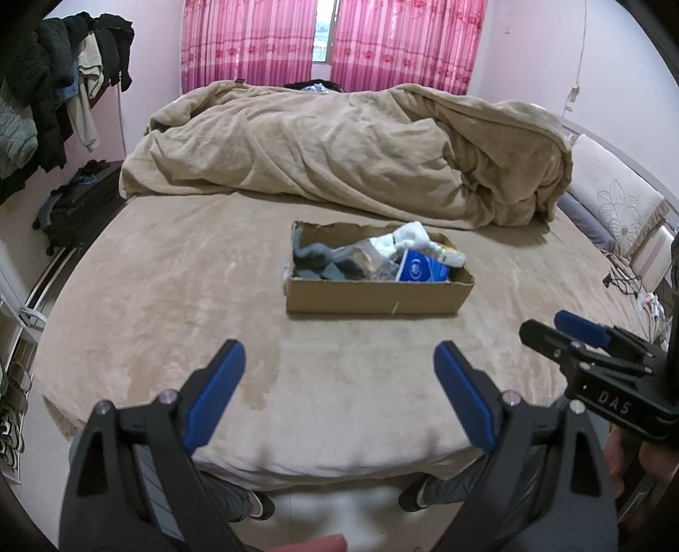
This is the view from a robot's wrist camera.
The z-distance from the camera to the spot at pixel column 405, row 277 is 34 cm.
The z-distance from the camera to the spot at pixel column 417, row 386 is 29 cm.
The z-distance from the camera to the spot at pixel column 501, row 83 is 170 cm.
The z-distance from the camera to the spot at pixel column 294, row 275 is 33 cm.
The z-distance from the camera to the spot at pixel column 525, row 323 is 15 cm.
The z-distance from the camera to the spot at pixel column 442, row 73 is 200 cm.
